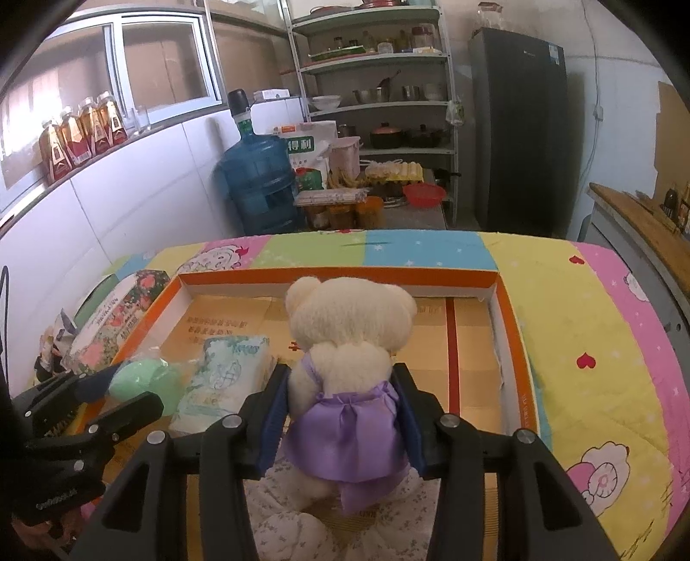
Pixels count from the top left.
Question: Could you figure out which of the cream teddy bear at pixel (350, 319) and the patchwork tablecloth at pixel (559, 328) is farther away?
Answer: patchwork tablecloth

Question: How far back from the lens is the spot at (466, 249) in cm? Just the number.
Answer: 24.4

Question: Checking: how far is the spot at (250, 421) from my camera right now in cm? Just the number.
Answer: 7.8

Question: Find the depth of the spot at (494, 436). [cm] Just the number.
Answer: 6.8

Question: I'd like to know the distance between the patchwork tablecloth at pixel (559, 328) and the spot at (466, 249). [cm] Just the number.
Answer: 12.4

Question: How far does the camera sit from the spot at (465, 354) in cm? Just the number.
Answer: 15.3

